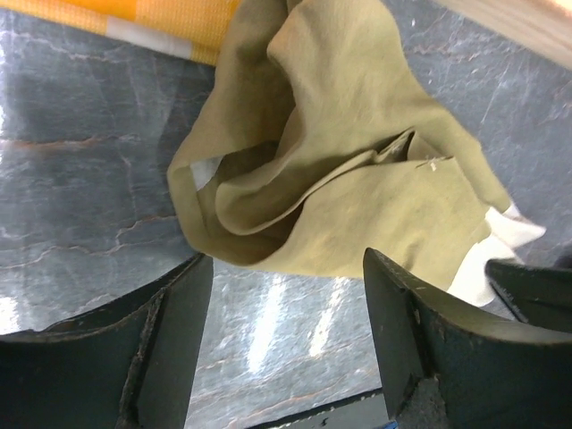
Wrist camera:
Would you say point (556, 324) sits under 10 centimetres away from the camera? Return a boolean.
False
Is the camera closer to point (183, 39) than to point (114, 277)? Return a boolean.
True
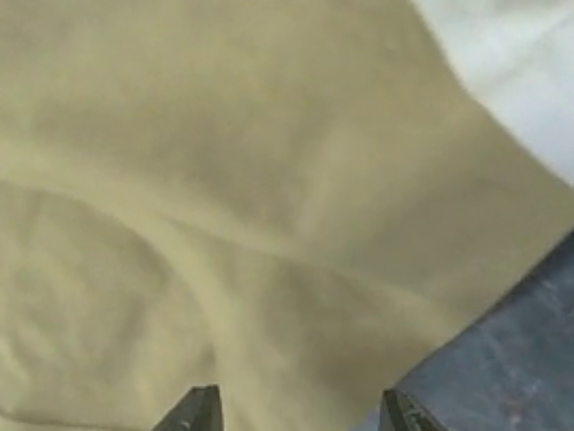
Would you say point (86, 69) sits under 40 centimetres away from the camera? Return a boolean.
True
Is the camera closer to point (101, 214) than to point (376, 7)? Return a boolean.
False
